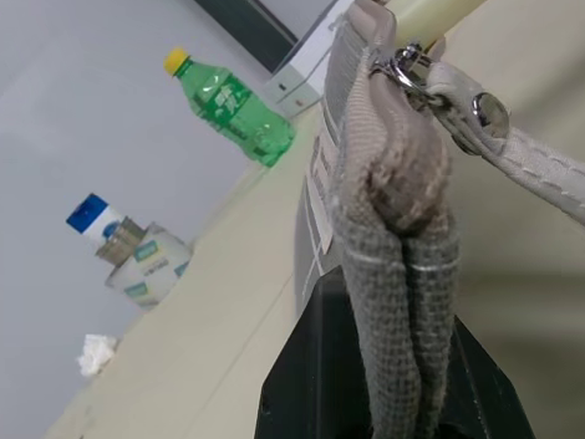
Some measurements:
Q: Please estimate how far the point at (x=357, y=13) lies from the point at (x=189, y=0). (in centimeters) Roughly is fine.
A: Approx. 91 centimeters
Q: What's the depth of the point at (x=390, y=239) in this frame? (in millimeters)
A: Approx. 55 millimeters
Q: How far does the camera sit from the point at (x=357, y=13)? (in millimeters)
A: Approx. 106 millimeters
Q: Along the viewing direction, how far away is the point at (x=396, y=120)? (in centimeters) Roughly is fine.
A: Approx. 6 centimeters
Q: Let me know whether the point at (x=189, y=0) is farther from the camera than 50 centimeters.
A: Yes
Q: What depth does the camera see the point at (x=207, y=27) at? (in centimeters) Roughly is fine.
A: Approx. 93 centimeters
